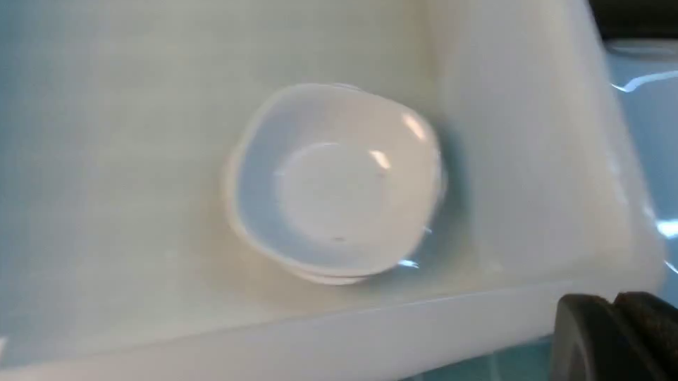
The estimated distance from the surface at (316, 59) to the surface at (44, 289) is 233 millimetres.
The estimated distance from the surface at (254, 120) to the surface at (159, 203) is 83 millimetres.
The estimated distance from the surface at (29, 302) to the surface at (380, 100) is 247 millimetres.
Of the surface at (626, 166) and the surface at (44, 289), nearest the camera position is the surface at (626, 166).
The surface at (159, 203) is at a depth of 405 millimetres.
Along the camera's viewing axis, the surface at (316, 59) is 462 millimetres out.
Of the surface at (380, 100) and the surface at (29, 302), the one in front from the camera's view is the surface at (29, 302).
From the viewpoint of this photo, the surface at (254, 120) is 429 millimetres away.
